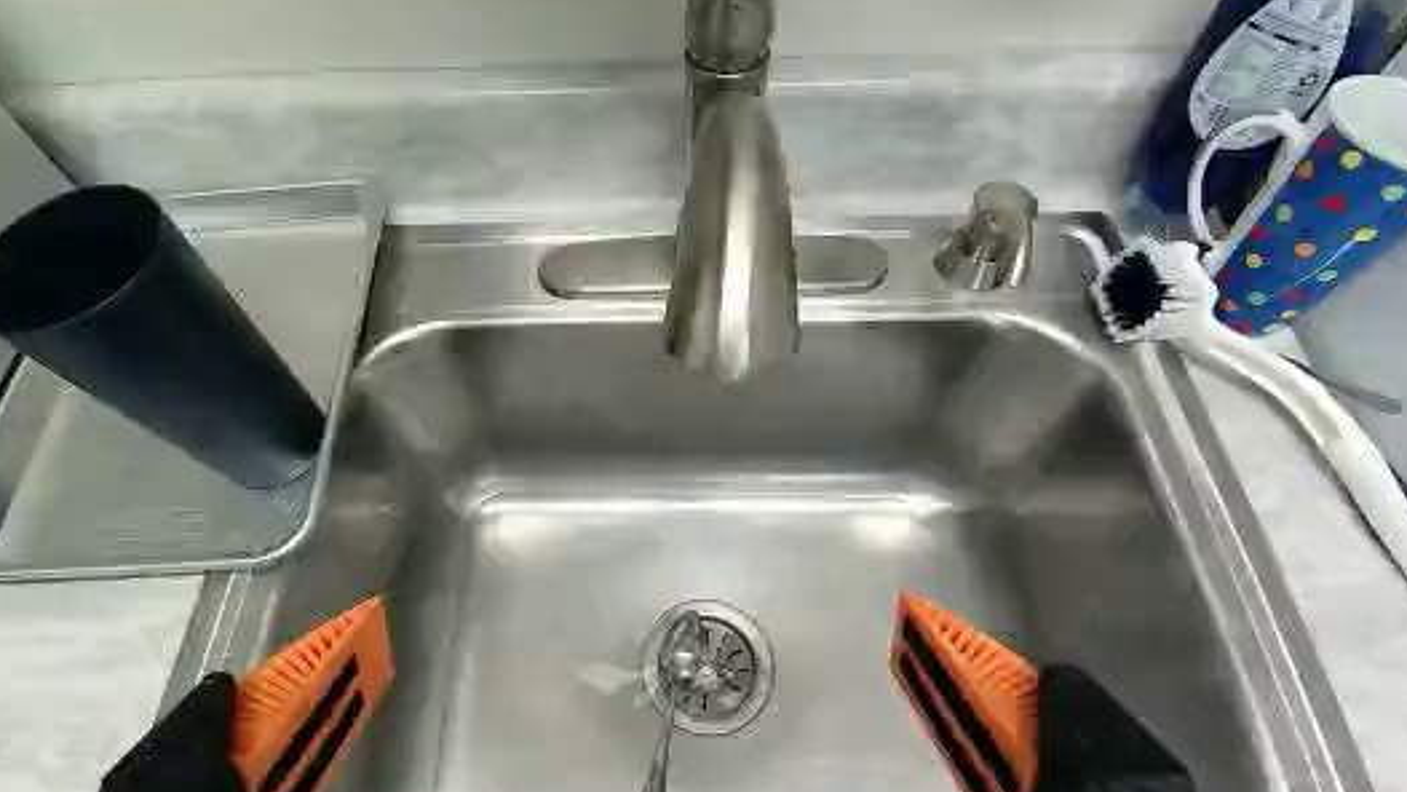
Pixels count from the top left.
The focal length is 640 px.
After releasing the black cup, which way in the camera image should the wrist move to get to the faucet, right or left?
right
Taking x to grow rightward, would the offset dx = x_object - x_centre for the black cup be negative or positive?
negative
